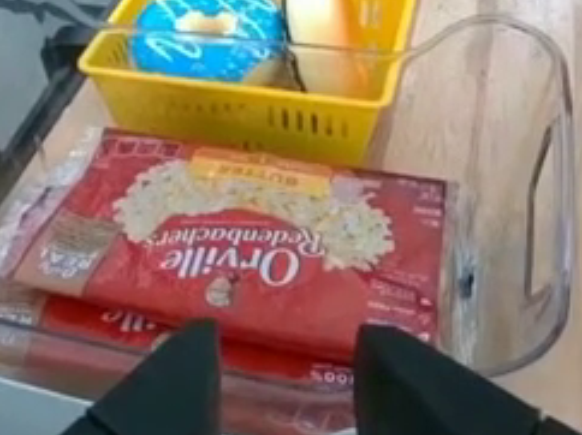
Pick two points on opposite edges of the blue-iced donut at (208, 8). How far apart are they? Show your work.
Real size ≈ 7.7 cm
Opposite edges: (137, 23), (286, 38)
Size in pixels = sqrt((286 - 137)^2 + (38 - 23)^2) = 150 px
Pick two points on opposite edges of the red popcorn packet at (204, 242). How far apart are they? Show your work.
Real size ≈ 16.8 cm
Opposite edges: (33, 216), (446, 281)
Size in pixels = sqrt((446 - 33)^2 + (281 - 216)^2) = 418 px
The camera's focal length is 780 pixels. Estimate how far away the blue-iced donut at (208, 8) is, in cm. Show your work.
Distance = focal length * real size / size in pixels = 780 * 7.7 / 150 = 40.0 cm
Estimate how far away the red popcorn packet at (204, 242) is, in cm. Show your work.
Distance = focal length * real size / size in pixels = 780 * 16.8 / 418 = 31.3 cm
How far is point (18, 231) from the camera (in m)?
0.322
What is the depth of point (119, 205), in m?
0.328
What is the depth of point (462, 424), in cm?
7.2
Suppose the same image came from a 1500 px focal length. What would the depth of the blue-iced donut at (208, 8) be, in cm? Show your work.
Distance = focal length * real size / size in pixels = 1500 * 7.7 / 150 = 77.0 cm
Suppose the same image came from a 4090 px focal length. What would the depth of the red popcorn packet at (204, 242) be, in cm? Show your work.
Distance = focal length * real size / size in pixels = 4090 * 16.8 / 418 = 164.4 cm
